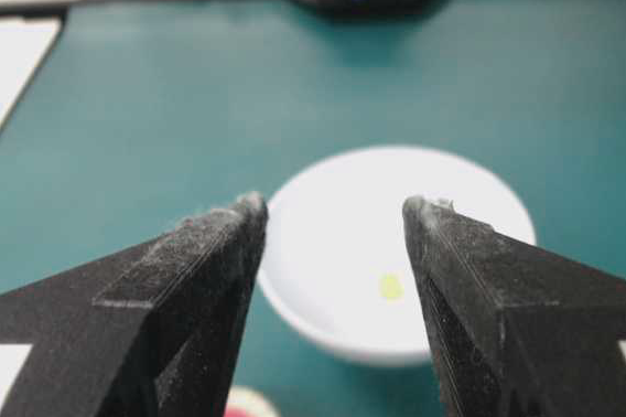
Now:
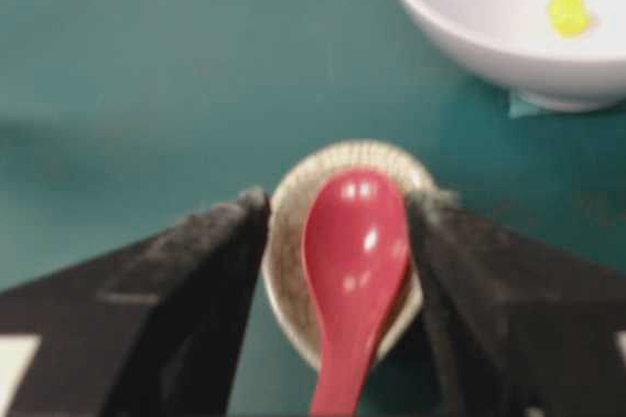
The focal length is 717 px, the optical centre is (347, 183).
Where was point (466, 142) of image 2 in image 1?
[314, 383]
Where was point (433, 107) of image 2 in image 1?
[294, 352]
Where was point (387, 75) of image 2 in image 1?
[263, 322]
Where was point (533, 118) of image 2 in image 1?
[363, 366]
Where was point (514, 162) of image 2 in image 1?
[345, 401]
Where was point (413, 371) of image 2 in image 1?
out of view
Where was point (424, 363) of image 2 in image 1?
out of view
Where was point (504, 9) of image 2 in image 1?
[349, 278]
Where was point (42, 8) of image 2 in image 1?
out of view
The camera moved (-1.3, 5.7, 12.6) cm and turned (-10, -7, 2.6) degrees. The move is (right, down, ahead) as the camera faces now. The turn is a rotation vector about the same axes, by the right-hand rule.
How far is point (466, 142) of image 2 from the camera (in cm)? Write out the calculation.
In image 1: (314, 383)
Lens distortion: small
With the camera's turn undone = (314, 383) rotated by (10, 7, -2.6) degrees = (408, 253)
Shift in y = 253 − 142 = 111 px
Pixels from centre = 253 − 183 = 70 px
Depth = (focal length × move down − pixels from centre × move ahead) / shift = (717 × 5.7 − 70 × 12.6) / 111 = (4086.9 − 882) / 111 = 3204.9 / 111 = 28.9 cm
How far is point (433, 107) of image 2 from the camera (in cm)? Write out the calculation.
In image 1: (294, 352)
Lens distortion: small
With the camera's turn undone = (294, 352) rotated by (10, 7, -2.6) degrees = (387, 224)
Shift in y = 224 − 107 = 117 px
Pixels from centre = 224 − 183 = 41 px
Depth = (focal length × move down − pixels from centre × move ahead) / shift = (717 × 5.7 − 41 × 12.6) / 117 = (4086.9 − 516.6) / 117 = 3570.3 / 117 = 30.5 cm
